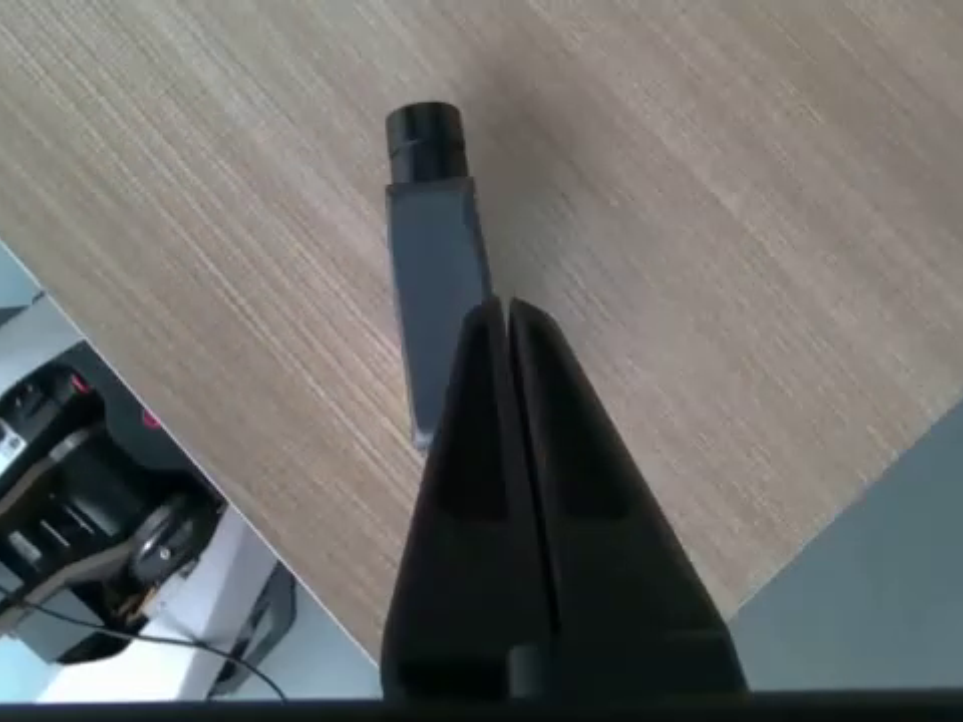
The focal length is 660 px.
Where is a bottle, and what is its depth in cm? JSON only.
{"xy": [434, 239], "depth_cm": 23.0}
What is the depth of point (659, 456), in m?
0.289
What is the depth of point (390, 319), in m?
0.294
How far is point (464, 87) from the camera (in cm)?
29.9
